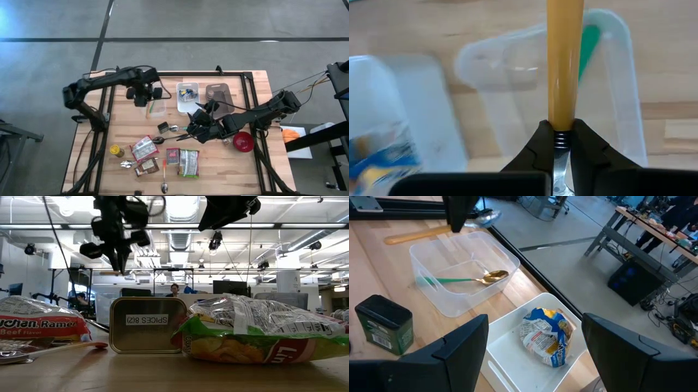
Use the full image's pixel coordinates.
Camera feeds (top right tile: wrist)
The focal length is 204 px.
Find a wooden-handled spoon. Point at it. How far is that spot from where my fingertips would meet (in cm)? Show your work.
Where the fingertips would meet: pixel (558, 128), depth ≈ 11.0 cm
Wooden-handled spoon: pixel (563, 60), depth ≈ 9.2 cm
Forward = object depth - fingertip depth = 9.2 - 11.0 = -1.8 cm
Right of the fingertips ≈ 0.1 cm
Down from the fingertips ≈ -3.4 cm
Total distance = √(forward² + right² + down²) = √((-1.8)² + 0.1² + (-3.4)²) = 3.8 cm
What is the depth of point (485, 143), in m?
0.290
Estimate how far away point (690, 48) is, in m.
0.208
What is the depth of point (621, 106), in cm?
23.9
